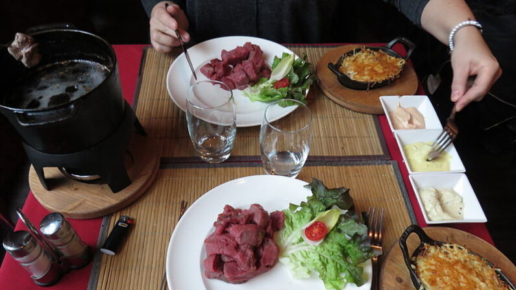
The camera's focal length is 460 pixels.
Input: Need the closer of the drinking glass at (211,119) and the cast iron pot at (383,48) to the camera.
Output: drinking glass
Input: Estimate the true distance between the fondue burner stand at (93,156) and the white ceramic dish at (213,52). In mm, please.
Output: 384
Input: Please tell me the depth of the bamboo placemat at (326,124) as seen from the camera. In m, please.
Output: 0.836
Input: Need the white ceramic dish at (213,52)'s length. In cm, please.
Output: 26.3
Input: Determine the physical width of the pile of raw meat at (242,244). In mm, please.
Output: 96
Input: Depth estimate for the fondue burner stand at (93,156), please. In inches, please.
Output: 25.2
